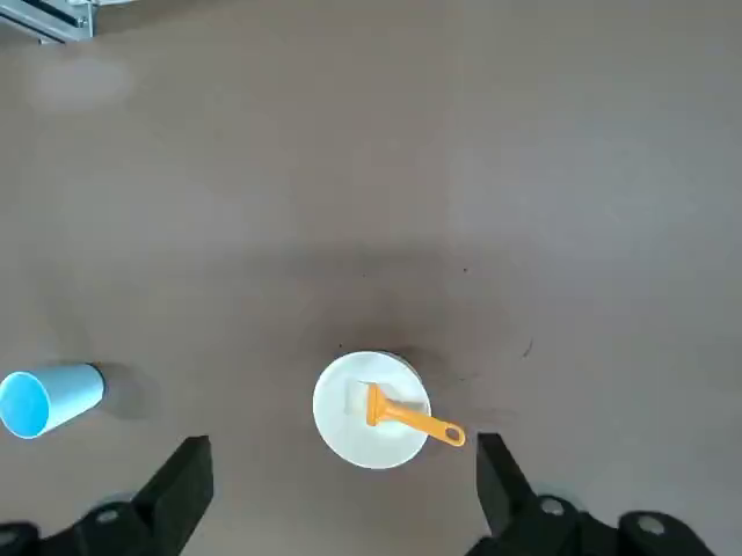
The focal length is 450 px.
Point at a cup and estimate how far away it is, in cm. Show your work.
Position in the image: (39, 399)
Opposite edges: (47, 368), (55, 426)
Span in pixels = √((55 − 47)² + (426 − 368)²) = 59 px
Actual span ≈ 6.8 cm
Distance = focal length × actual span / span in pixels = 450 × 6.8 / 59 = 51.9 cm
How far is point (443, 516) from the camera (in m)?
0.478
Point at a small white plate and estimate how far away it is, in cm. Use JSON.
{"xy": [387, 445], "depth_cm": 45.9}
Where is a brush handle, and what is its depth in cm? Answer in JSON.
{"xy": [434, 425], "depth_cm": 41.9}
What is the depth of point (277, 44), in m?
0.466
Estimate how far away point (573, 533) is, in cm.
8.7
